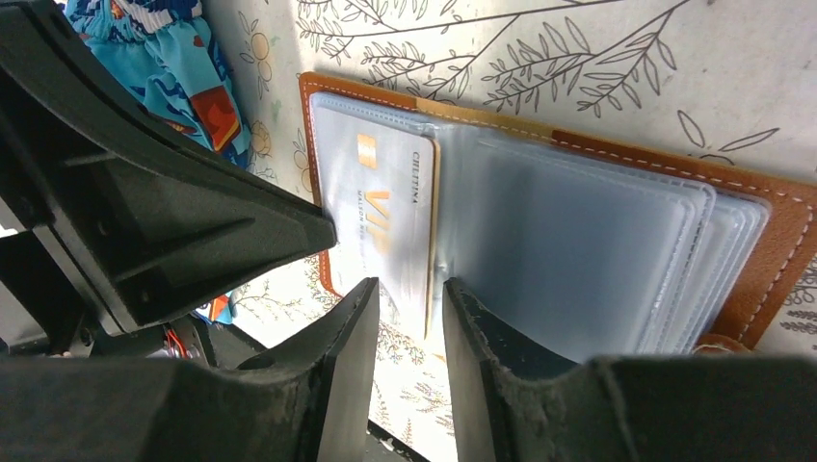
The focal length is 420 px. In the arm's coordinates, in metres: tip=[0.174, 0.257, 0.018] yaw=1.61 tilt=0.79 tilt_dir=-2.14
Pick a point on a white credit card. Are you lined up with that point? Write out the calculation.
White credit card: at (376, 159)
Going straight down, the gripper lands at: (420, 280)
Gap right in the image ≈ -0.016 m
Gap up in the image ≈ 0.043 m
Image right, in the arm's axes = (cos(yaw), sin(yaw)) = (cos(1.61), sin(1.61)) = (-0.039, 0.999)
Image up, in the arm's axes = (-sin(yaw), cos(yaw)) = (-0.999, -0.039)
Move = gap right · image right + gap up · image up = -0.016 · (-0.039, 0.999) + 0.043 · (-0.999, -0.039) = (-0.042, -0.018) m
Goal = tip + move = (0.174, 0.257) + (-0.042, -0.018) = (0.132, 0.239) m
Distance to move = √((-0.042)² + (-0.018)²) = 0.046 m
Lined up (within 0.02 m)? 0.046 ≥ 0.02, so no
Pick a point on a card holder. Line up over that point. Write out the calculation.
Card holder: at (631, 238)
Going straight down, the gripper lands at: (420, 280)
Gap right in the image ≈ 0.066 m
Gap up in the image ≈ 0.038 m
Image right, in the arm's axes = (cos(yaw), sin(yaw)) = (cos(1.61), sin(1.61)) = (-0.039, 0.999)
Image up, in the arm's axes = (-sin(yaw), cos(yaw)) = (-0.999, -0.039)
Move = gap right · image right + gap up · image up = 0.066 · (-0.039, 0.999) + 0.038 · (-0.999, -0.039) = (-0.041, 0.064) m
Goal = tip + move = (0.174, 0.257) + (-0.041, 0.064) = (0.133, 0.321) m
Distance to move = √((-0.041)² + 0.064²) = 0.076 m
Lined up to begin with (within 0.02 m)? 0.076 ≥ 0.02, so no
